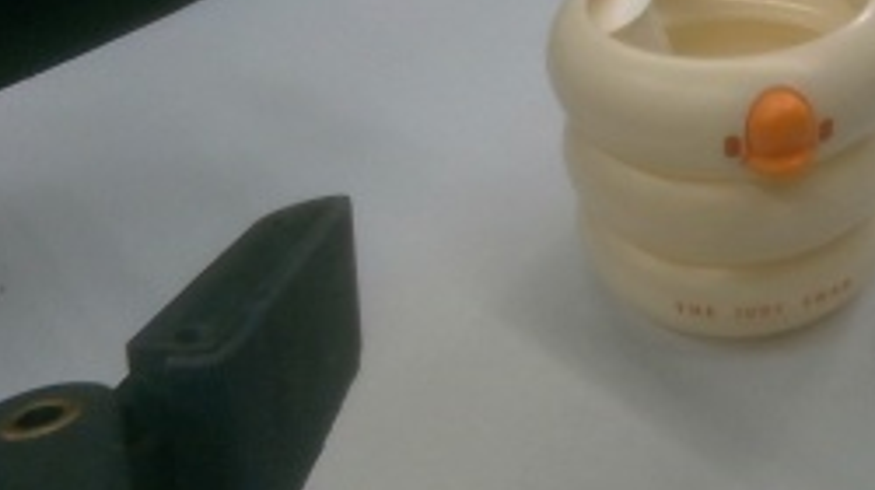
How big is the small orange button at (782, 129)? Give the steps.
Physical size ~ 2.1 cm
Edge pixels: (782, 89), (782, 176)
Size in pixels = 176 - 89 = 87 px
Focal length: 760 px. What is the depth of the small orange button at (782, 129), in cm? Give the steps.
Depth = focal length * physical size / size in pixels = 760 * 2.1 / 87 = 18.3 cm
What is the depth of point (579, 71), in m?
0.20
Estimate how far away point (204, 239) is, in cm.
32.0
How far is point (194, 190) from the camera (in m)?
0.35
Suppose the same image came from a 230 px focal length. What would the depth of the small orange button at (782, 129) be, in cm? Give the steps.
Depth = focal length * physical size / size in pixels = 230 * 2.1 / 87 = 5.6 cm
